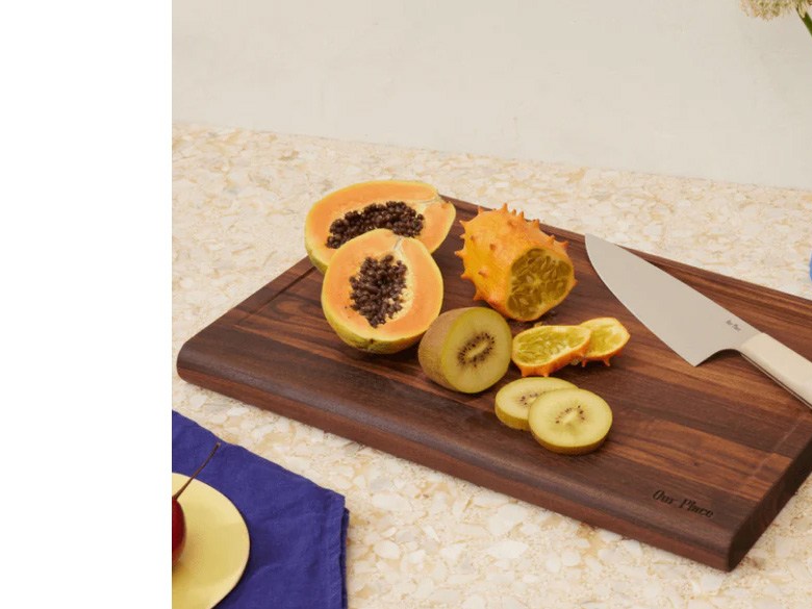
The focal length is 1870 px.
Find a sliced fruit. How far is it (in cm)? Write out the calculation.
Position in the image: (376, 213)
Edges: (306, 228), (452, 204)
Size in pixels = √((452 - 306)² + (228 - 204)²) = 148 px
True size ≈ 11.3 cm
Distance from the camera = focal length × true size / size in pixels = 1870 × 11.3 / 148 = 142.8 cm
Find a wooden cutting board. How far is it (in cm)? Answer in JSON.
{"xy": [661, 403], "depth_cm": 125.8}
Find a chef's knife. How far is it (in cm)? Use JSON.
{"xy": [720, 334], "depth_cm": 131.3}
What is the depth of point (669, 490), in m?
1.180
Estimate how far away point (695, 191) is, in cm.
161.4
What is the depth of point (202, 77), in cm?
176.4
